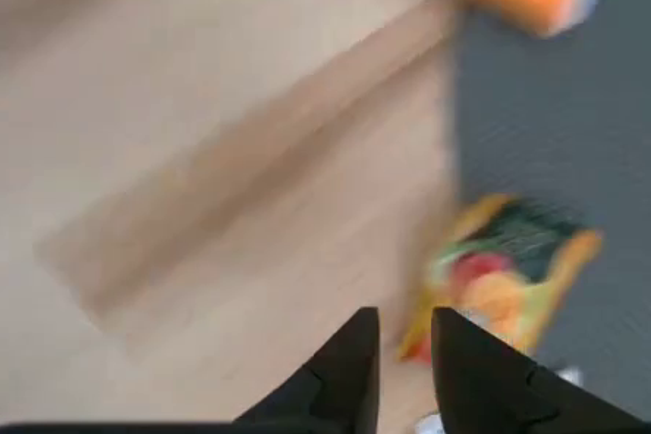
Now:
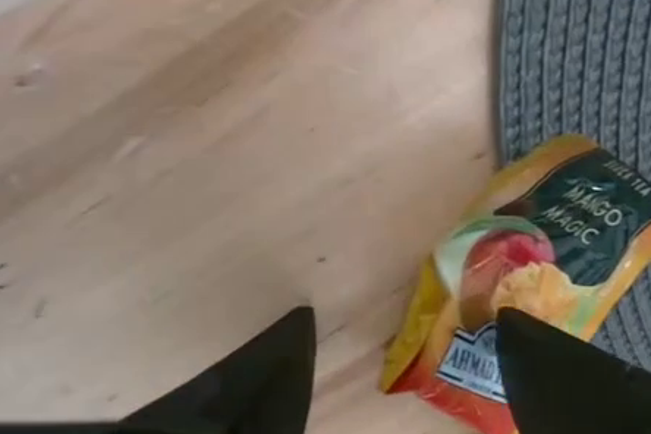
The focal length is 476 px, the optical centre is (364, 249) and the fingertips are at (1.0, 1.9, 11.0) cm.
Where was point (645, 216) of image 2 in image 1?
[566, 234]
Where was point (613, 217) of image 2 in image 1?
[539, 239]
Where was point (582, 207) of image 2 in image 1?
[517, 236]
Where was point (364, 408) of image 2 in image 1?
[390, 376]
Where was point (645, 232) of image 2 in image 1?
[569, 245]
